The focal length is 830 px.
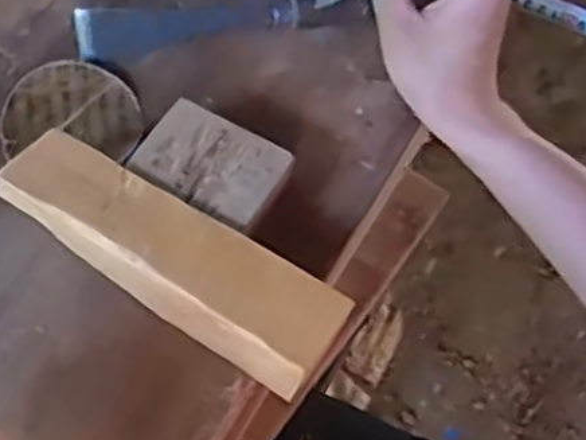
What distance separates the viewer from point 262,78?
0.57 m

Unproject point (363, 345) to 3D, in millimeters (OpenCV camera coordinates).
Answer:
(104, 189, 1298)

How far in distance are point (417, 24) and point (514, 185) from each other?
0.384 ft

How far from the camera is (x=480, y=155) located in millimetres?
547

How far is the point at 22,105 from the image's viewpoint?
0.53 metres

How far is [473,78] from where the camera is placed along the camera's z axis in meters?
0.53

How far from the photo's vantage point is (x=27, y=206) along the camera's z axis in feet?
1.55

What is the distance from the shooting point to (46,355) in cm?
47.2

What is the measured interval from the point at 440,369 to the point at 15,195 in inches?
37.36

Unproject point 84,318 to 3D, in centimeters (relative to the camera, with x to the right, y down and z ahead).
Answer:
(-12.2, 5.8, 47.9)

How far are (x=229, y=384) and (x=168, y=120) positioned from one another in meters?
0.16

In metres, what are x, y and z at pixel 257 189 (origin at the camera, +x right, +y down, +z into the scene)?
(-0.022, -0.018, 0.497)

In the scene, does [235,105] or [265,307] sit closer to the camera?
[265,307]

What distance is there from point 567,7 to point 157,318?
36.9cm

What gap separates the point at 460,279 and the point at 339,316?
0.95m

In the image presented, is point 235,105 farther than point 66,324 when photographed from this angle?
Yes

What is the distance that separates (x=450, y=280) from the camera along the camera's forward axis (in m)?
1.37

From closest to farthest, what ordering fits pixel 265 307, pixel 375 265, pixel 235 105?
1. pixel 265 307
2. pixel 235 105
3. pixel 375 265

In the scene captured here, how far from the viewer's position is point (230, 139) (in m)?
0.51

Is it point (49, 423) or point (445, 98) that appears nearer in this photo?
point (49, 423)

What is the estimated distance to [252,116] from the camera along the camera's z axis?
0.56 m

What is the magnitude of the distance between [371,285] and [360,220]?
0.333 ft

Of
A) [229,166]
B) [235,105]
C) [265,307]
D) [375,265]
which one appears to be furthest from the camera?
[375,265]
